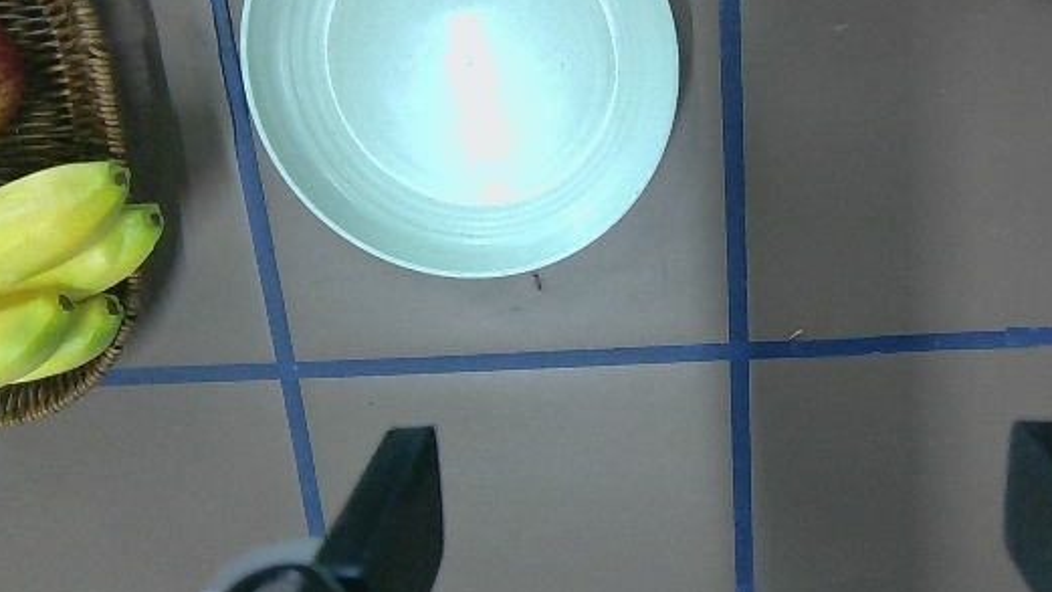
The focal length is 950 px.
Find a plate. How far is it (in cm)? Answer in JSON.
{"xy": [461, 45], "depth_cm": 43.9}
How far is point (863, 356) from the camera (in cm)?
48.9
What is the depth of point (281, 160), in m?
0.438
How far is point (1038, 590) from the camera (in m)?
0.132
